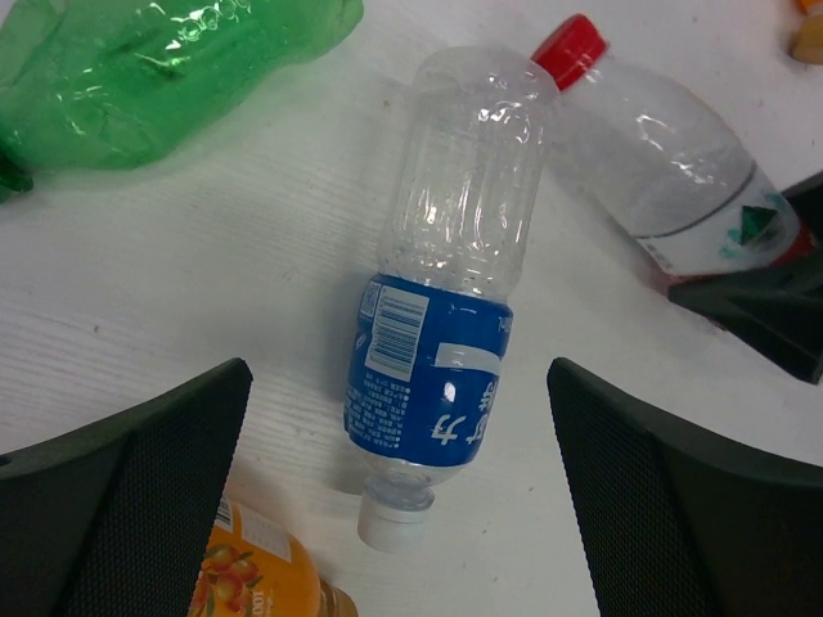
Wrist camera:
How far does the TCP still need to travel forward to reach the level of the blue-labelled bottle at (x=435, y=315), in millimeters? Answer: Around 45 millimeters to go.
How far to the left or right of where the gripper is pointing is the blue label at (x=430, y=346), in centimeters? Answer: Should be 1.2 centimeters to the right.
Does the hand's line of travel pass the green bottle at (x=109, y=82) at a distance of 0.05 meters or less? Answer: Nope
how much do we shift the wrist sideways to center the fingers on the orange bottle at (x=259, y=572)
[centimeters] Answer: Close to 5.0 centimeters to the left.
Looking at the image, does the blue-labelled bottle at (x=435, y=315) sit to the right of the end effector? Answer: Yep
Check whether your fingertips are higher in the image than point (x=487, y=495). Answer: Yep.
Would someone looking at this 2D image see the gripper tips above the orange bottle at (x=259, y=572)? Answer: Yep.
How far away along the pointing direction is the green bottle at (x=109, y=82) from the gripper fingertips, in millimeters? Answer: Close to 80 millimeters.
